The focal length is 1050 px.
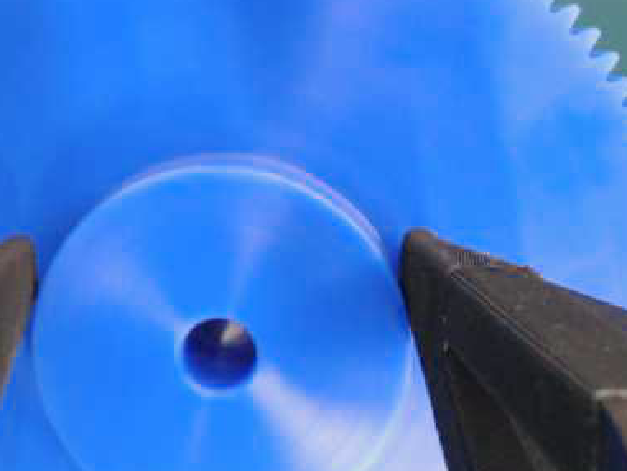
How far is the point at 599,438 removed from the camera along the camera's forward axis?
9.4 centimetres

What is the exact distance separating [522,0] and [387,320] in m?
0.059

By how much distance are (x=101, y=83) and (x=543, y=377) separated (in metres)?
0.098

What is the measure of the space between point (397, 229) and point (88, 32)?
0.203 feet

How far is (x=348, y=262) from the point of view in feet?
0.529

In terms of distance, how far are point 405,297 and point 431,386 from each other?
1.7 centimetres

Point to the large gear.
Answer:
[221, 78]

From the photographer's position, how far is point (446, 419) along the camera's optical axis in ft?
0.471

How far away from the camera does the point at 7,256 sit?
0.153m

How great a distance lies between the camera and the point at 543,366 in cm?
10.6

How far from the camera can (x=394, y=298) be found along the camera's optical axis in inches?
6.40

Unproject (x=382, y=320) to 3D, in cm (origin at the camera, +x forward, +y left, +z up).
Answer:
(16.3, -1.1, -1.3)

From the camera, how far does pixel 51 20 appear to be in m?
0.173

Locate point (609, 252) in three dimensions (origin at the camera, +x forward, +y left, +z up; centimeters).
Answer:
(18.5, -5.1, -0.3)

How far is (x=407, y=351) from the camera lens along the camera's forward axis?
0.164 meters
